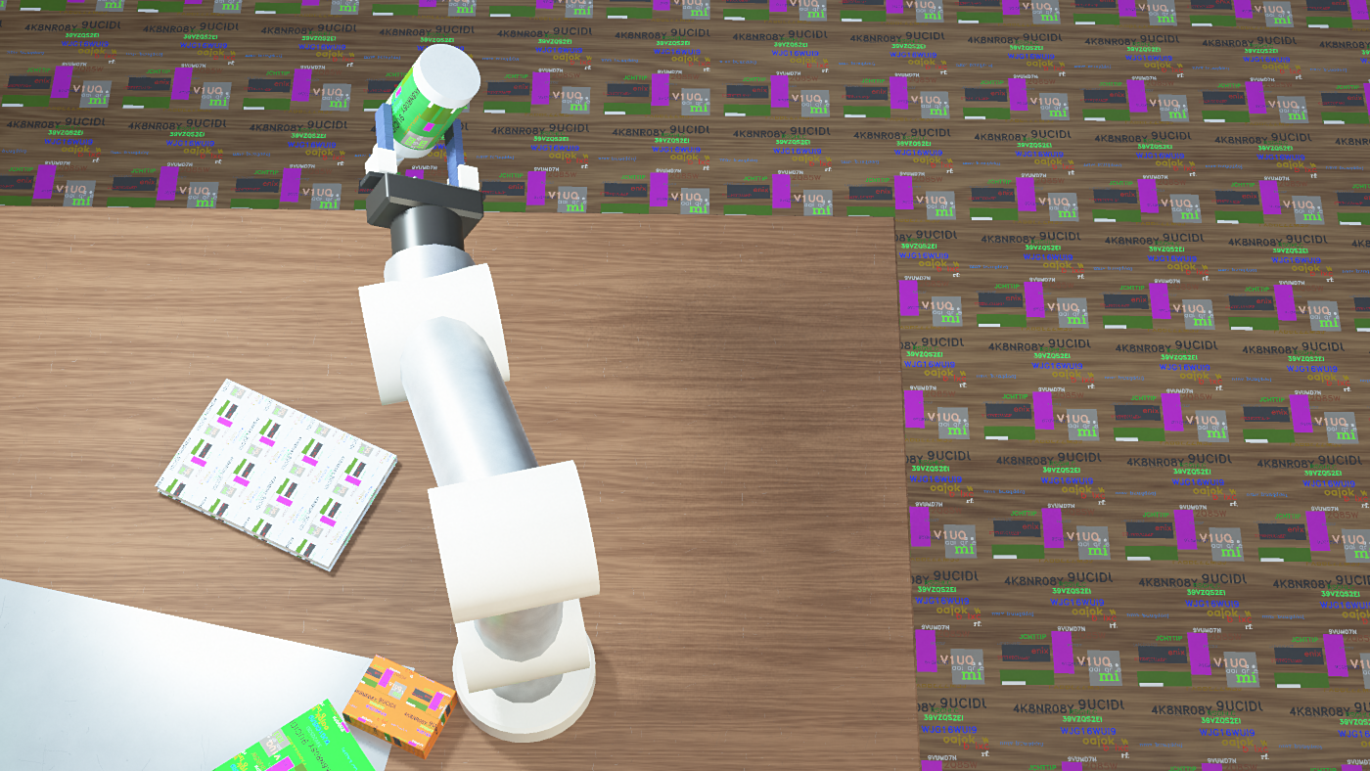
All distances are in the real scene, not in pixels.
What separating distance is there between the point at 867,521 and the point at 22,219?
101.0 cm

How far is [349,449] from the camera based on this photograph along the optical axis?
235.1 cm

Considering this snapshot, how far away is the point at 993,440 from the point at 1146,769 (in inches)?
22.07

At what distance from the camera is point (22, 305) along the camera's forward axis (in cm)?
244.5

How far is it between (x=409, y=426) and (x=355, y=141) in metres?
1.41

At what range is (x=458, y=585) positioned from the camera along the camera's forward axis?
1.71m

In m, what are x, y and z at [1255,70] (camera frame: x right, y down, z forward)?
(0.974, -0.537, 3.782)

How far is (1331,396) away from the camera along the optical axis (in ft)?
11.42

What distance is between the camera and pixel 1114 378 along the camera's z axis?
11.455 ft

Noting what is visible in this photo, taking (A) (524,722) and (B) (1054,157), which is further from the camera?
(B) (1054,157)

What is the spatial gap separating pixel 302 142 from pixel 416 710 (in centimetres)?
169.6

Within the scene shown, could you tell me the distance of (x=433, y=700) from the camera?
2.20m

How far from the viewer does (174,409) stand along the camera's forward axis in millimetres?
2386

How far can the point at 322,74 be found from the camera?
3751mm

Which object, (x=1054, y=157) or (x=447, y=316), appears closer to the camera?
(x=447, y=316)

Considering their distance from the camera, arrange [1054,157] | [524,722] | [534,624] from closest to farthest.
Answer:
[534,624] → [524,722] → [1054,157]

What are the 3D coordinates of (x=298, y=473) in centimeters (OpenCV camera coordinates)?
(-40.7, 9.2, 233.7)
